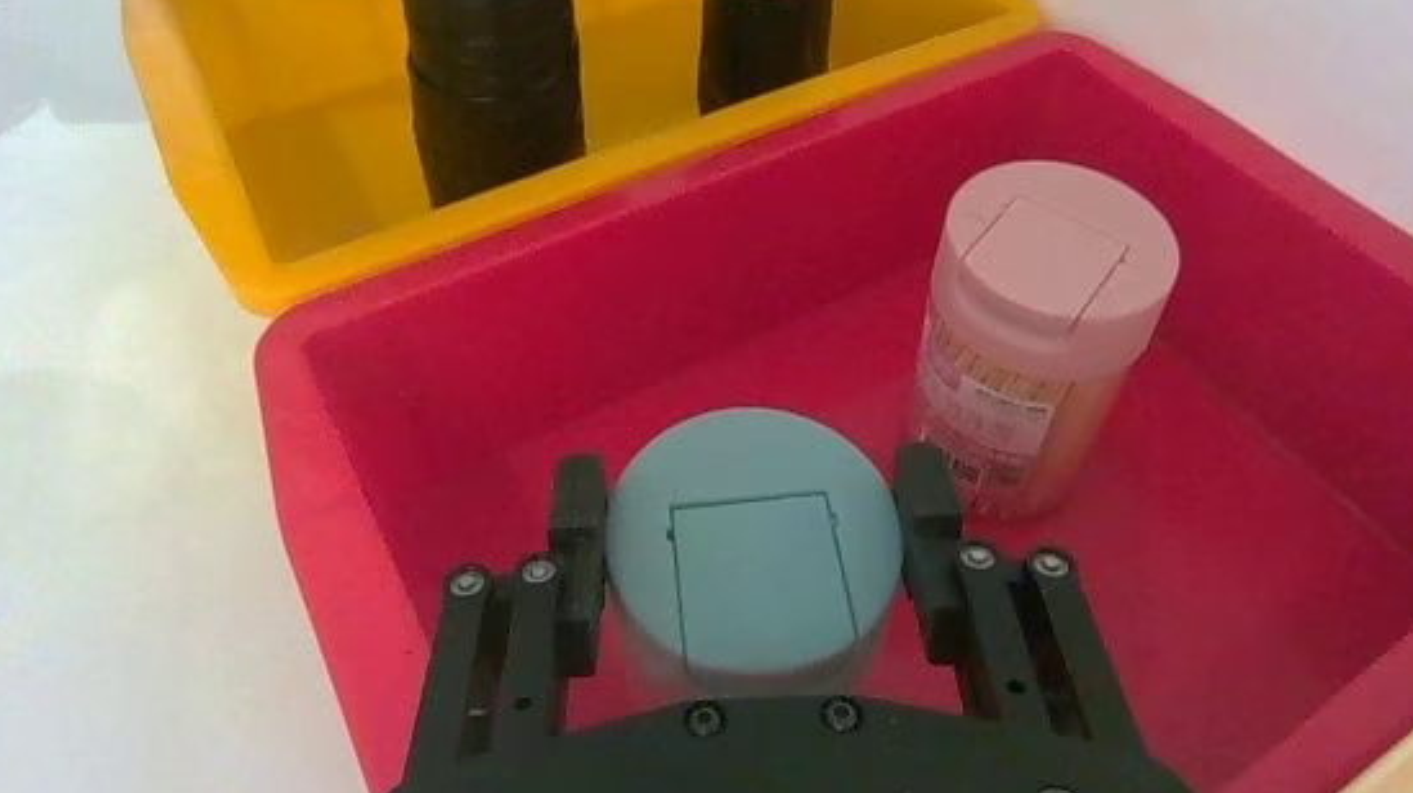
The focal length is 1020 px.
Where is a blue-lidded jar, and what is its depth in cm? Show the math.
Position in the image: (750, 583)
Edge pixels: (606, 548), (902, 548)
Size in the image = 902 - 606 = 296 px
Real size ≈ 4.4 cm
Distance from the camera = focal length * real size / size in the image = 1020 * 4.4 / 296 = 15.2 cm
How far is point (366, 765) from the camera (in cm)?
15.4
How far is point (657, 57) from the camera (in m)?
0.408
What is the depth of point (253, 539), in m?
0.258
